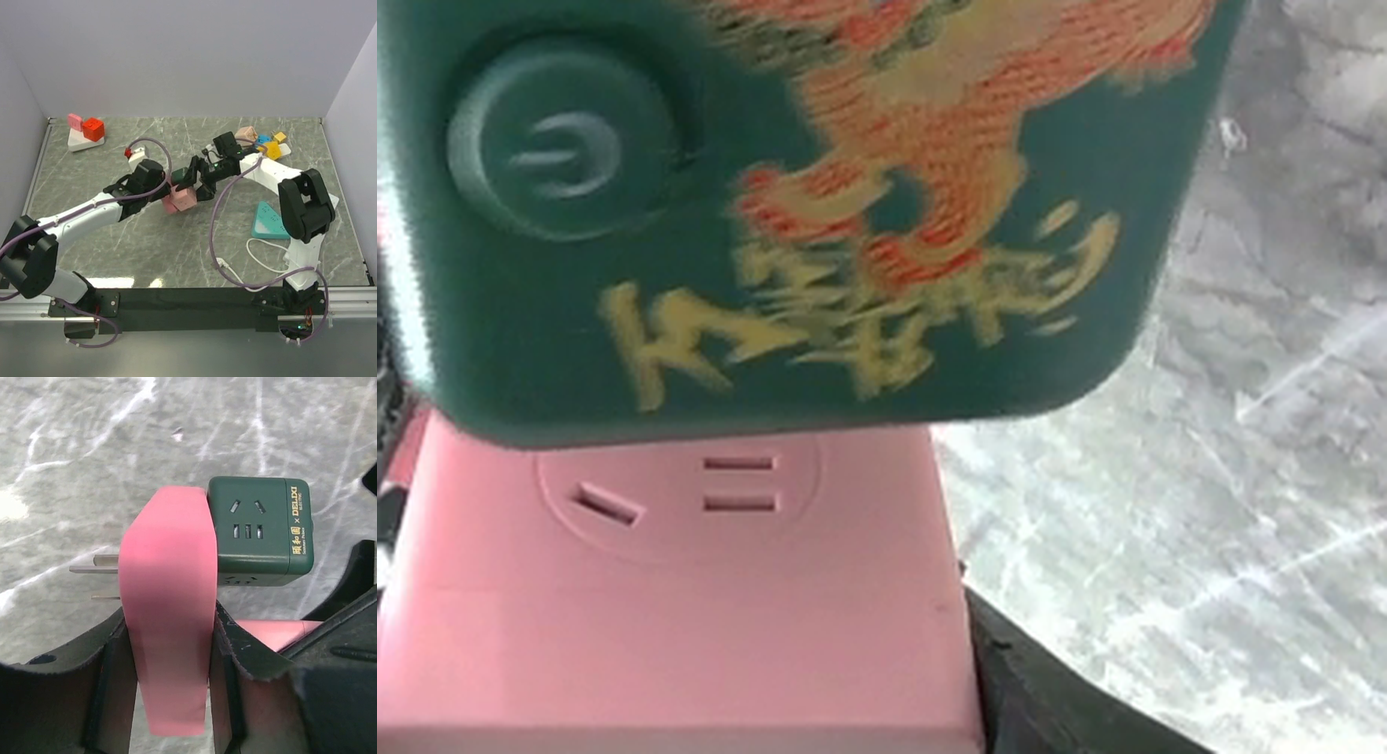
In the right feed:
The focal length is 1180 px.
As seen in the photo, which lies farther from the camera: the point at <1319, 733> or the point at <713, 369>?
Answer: The point at <1319, 733>
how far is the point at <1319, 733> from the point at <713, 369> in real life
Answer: 227 millimetres
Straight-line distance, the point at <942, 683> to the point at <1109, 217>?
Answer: 48 millimetres
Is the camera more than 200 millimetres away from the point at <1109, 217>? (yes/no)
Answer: No
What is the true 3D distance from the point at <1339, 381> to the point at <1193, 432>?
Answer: 44 millimetres
